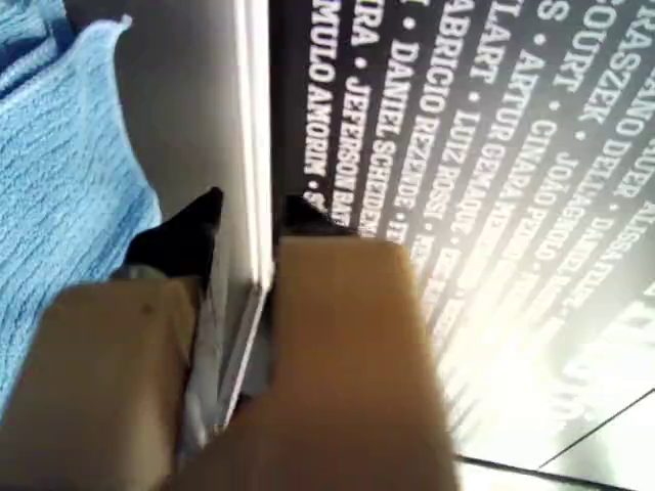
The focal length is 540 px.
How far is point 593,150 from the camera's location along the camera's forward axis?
617 mm

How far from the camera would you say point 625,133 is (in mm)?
590

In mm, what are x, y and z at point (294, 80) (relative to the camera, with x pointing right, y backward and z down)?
(-12, -616, -198)

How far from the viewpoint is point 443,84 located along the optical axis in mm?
585

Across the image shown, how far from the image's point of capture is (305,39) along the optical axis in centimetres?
57.0

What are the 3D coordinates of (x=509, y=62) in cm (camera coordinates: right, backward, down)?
(21.0, -55.0, -19.6)

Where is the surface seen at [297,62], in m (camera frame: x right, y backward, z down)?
(-0.008, -0.596, -0.211)

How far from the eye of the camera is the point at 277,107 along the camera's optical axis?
654mm

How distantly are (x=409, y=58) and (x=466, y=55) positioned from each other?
57mm

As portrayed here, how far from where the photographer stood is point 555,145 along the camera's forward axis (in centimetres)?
62.1

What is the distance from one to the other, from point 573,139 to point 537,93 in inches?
3.13

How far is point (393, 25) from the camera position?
539mm

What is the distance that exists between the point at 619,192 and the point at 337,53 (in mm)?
388

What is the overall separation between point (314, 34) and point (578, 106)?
11.54 inches

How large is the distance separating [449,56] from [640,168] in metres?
0.27

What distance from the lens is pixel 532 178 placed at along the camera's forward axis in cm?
66.8

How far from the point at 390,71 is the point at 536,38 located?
5.79 inches

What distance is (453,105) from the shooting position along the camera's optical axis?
0.60m
